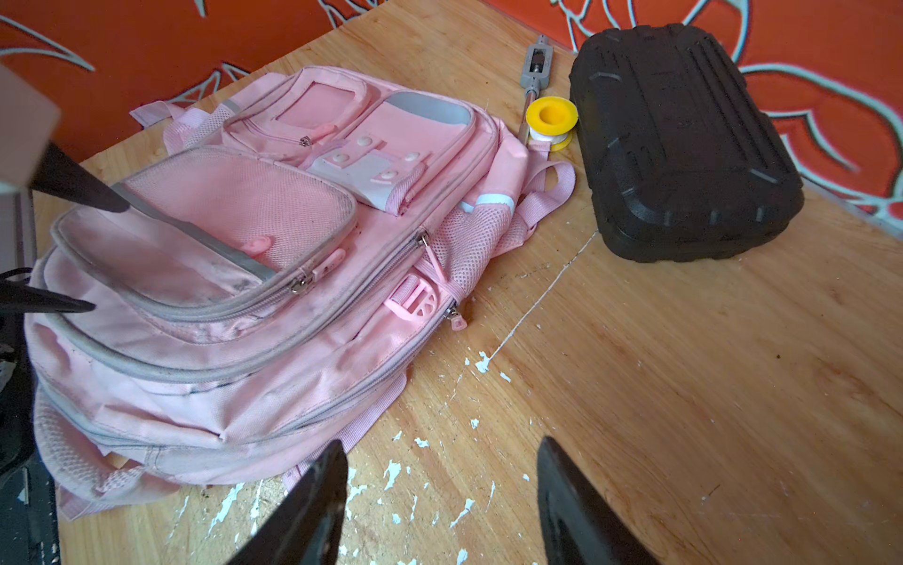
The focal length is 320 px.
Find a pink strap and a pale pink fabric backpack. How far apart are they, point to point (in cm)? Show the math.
Pink strap: at (99, 487), depth ~ 20.1 cm
Pale pink fabric backpack: at (324, 214), depth ~ 23.8 cm
Gap across the image ~ 21.3 cm
Depth gap = 23.8 - 20.1 = 3.7 cm
Total distance = sqrt(gap across the image**2 + depth gap**2) = sqrt(21.3**2 + 3.7**2) = 21.6 cm
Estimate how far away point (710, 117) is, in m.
0.281
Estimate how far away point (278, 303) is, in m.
0.201
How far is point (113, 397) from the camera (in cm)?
20.6
